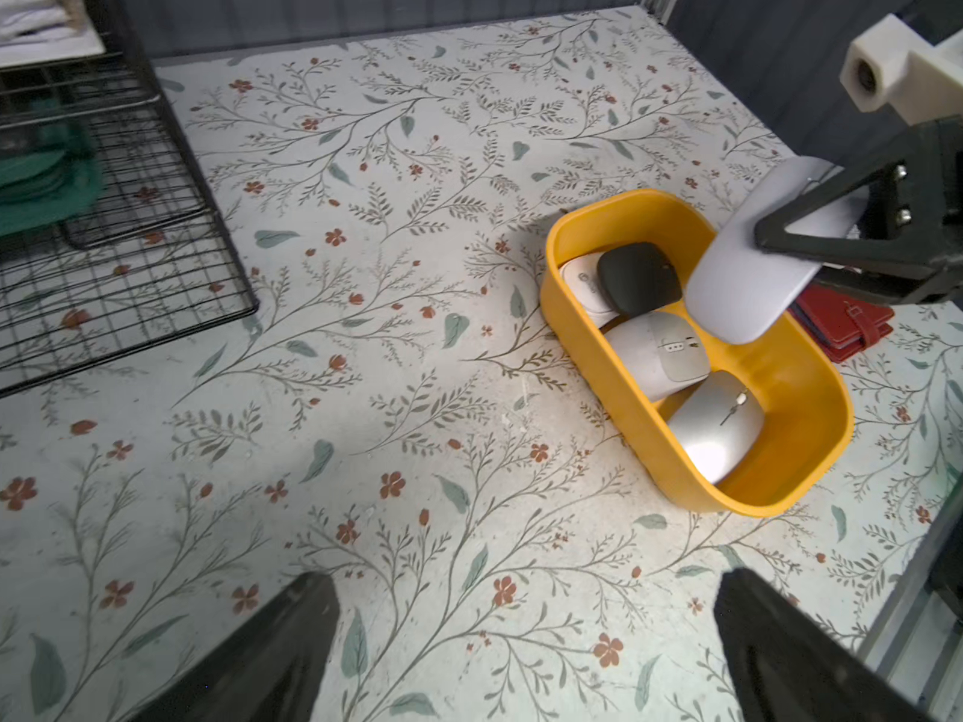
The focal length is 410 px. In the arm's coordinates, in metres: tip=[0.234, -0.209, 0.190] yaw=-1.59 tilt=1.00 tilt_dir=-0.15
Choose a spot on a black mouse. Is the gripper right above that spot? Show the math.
Black mouse: pixel (638, 278)
Spot straight below the gripper: (463, 598)
Offset right in the image: about 0.123 m
Offset up in the image: about 0.211 m
Image right, in the arm's axes = (cos(yaw), sin(yaw)) = (cos(-1.59), sin(-1.59)) = (-0.019, -1.000)
Image up, in the arm's axes = (-sin(yaw), cos(yaw)) = (1.000, -0.019)
Move = offset right * image right + offset up * image up = 0.123 * (-0.019, -1.000) + 0.211 * (1.000, -0.019) = (0.209, -0.127) m
Goal = tip + move = (0.234, -0.209) + (0.209, -0.127) = (0.443, -0.336) m
Length of the move = sqrt(0.209^2 + (-0.127)^2) = 0.245 m
Lined up (within 0.02 m)? 0.245 >= 0.02, so no
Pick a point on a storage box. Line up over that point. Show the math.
Storage box: pixel (758, 503)
Spot straight below the gripper: (463, 598)
Offset right in the image: about 0.182 m
Offset up in the image: about 0.050 m
Image right, in the arm's axes = (cos(yaw), sin(yaw)) = (cos(-1.59), sin(-1.59)) = (-0.019, -1.000)
Image up, in the arm's axes = (-sin(yaw), cos(yaw)) = (1.000, -0.019)
Move = offset right * image right + offset up * image up = 0.182 * (-0.019, -1.000) + 0.050 * (1.000, -0.019) = (0.047, -0.183) m
Goal = tip + move = (0.234, -0.209) + (0.047, -0.183) = (0.281, -0.392) m
Length of the move = sqrt(0.047^2 + (-0.183)^2) = 0.189 m
Lined up to begin with (within 0.02 m)? 0.189 >= 0.02, so no
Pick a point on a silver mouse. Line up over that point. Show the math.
Silver mouse: pixel (716, 425)
Spot straight below the gripper: (463, 598)
Offset right in the image: about 0.180 m
Offset up in the image: about 0.106 m
Image right, in the arm's axes = (cos(yaw), sin(yaw)) = (cos(-1.59), sin(-1.59)) = (-0.019, -1.000)
Image up, in the arm's axes = (-sin(yaw), cos(yaw)) = (1.000, -0.019)
Move = offset right * image right + offset up * image up = 0.180 * (-0.019, -1.000) + 0.106 * (1.000, -0.019) = (0.103, -0.182) m
Goal = tip + move = (0.234, -0.209) + (0.103, -0.182) = (0.337, -0.391) m
Length of the move = sqrt(0.103^2 + (-0.182)^2) = 0.209 m
Lined up to begin with (within 0.02 m)? 0.209 >= 0.02, so no
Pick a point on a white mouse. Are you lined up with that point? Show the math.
White mouse: pixel (663, 358)
Spot straight below the gripper: (463, 598)
Offset right in the image: about 0.138 m
Offset up in the image: about 0.149 m
Image right, in the arm's axes = (cos(yaw), sin(yaw)) = (cos(-1.59), sin(-1.59)) = (-0.019, -1.000)
Image up, in the arm's axes = (-sin(yaw), cos(yaw)) = (1.000, -0.019)
Move = offset right * image right + offset up * image up = 0.138 * (-0.019, -1.000) + 0.149 * (1.000, -0.019) = (0.146, -0.141) m
Goal = tip + move = (0.234, -0.209) + (0.146, -0.141) = (0.380, -0.350) m
Length of the move = sqrt(0.146^2 + (-0.141)^2) = 0.203 m
Lined up (within 0.02 m)? 0.203 >= 0.02, so no
